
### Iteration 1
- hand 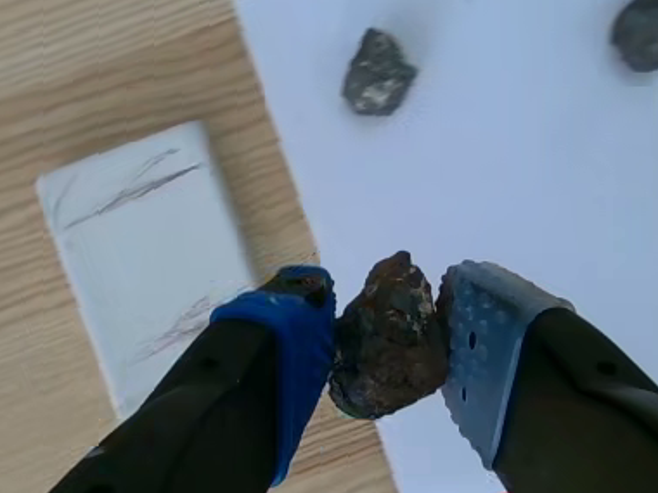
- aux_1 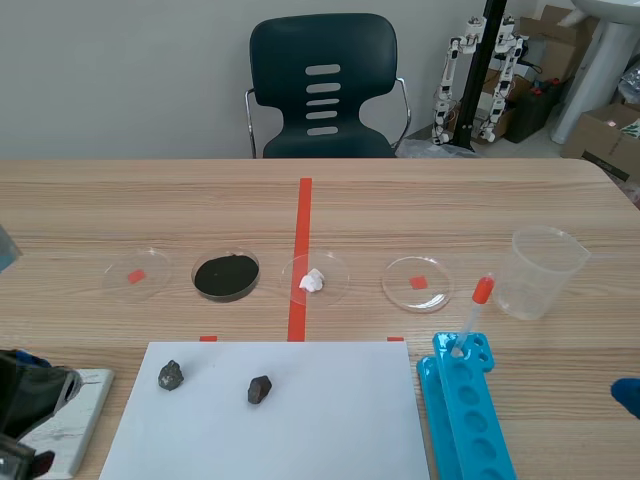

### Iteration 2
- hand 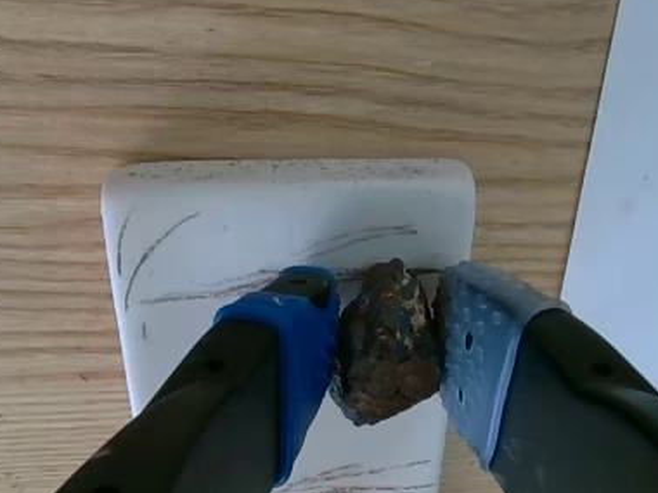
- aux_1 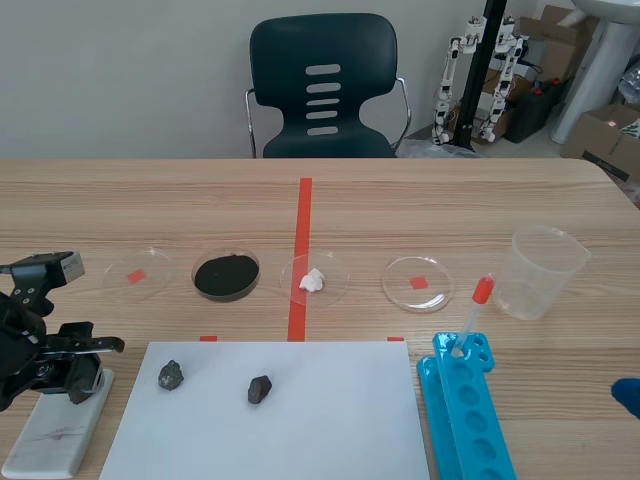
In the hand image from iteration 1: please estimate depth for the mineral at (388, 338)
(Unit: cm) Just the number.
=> 13
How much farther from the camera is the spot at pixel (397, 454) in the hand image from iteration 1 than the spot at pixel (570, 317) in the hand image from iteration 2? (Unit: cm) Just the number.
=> 14

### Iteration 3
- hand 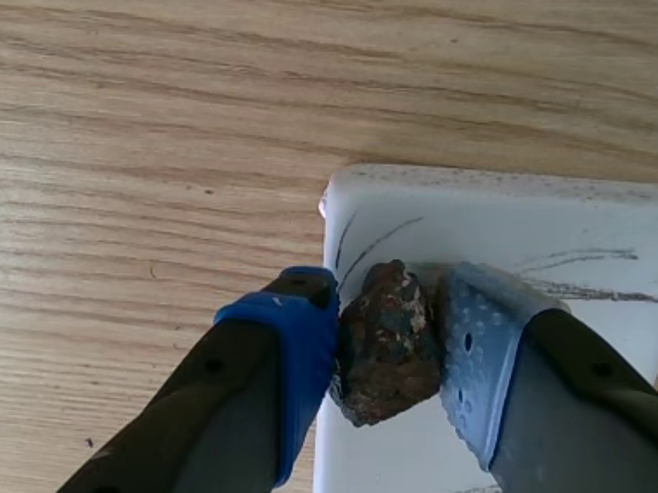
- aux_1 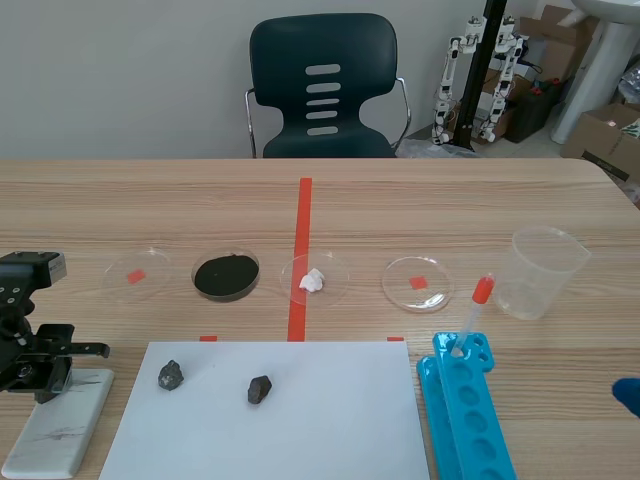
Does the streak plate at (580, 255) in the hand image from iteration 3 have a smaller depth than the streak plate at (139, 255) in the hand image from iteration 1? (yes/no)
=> yes
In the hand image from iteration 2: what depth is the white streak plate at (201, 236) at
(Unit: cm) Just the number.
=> 11
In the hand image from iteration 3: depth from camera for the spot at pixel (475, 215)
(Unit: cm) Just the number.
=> 11
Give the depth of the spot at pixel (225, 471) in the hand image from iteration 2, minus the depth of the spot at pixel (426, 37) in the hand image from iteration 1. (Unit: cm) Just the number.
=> -16
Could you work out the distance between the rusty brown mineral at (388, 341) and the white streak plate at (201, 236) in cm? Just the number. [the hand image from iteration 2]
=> 4
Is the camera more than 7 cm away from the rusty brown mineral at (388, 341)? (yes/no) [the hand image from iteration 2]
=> yes
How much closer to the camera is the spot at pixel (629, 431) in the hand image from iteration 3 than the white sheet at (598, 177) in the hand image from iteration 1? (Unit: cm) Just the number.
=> 16
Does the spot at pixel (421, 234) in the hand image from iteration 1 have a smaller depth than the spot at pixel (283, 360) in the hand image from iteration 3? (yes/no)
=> no
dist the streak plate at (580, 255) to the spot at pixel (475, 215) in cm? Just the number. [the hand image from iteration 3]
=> 2
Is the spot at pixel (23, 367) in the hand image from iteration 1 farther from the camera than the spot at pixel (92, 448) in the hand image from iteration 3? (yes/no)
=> yes
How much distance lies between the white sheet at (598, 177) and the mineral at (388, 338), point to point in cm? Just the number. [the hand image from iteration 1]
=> 15
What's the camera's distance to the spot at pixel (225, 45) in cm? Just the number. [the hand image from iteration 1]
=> 25
